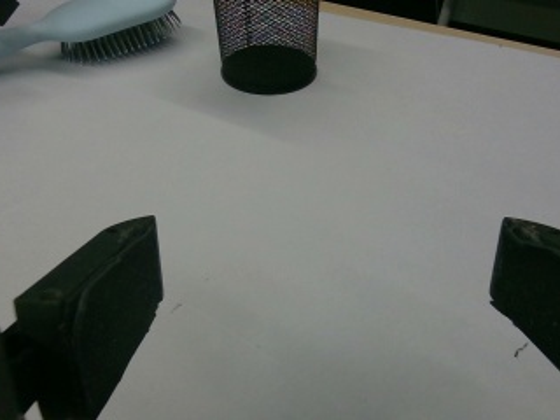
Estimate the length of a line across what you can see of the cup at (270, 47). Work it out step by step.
Actual span ≈ 7.4 cm
Opposite edges: (221, 47), (315, 47)
Span in pixels = 315 − 221 = 94 px
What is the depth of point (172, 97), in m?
0.299
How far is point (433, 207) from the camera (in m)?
0.218
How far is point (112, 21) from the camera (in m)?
0.323
